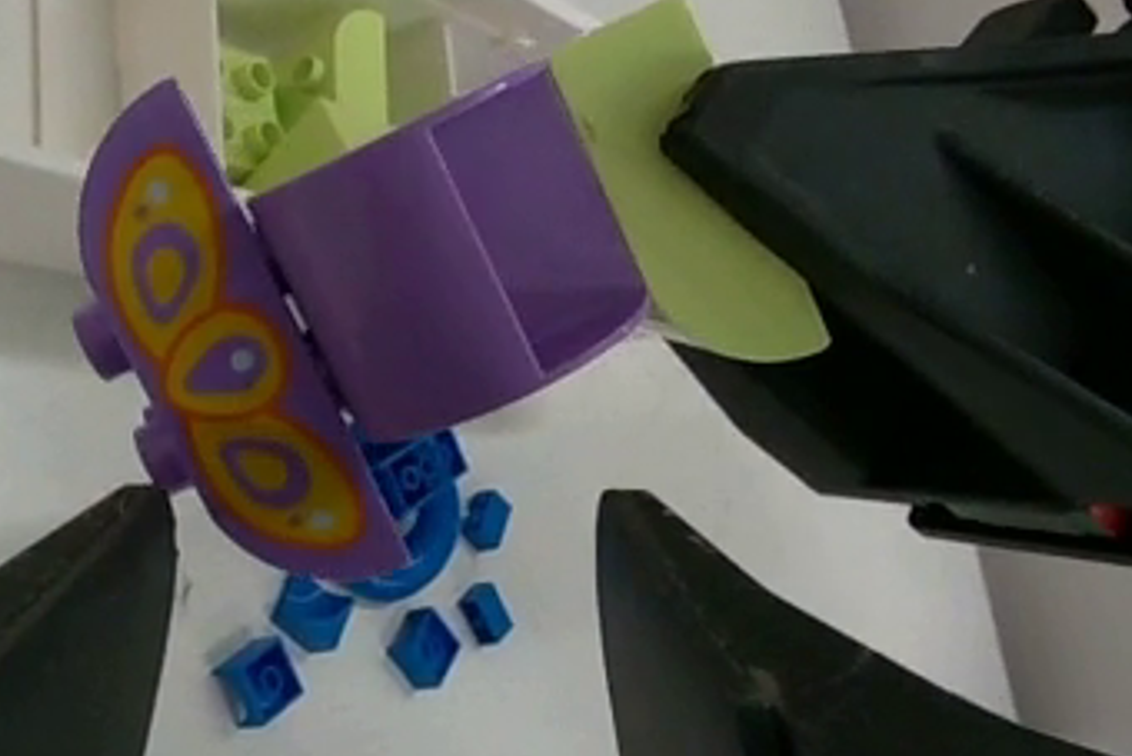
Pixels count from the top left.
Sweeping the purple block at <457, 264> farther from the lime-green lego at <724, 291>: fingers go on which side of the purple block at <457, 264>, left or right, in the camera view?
Right.

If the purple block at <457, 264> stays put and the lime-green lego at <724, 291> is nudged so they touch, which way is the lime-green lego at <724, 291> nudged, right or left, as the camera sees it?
Left.

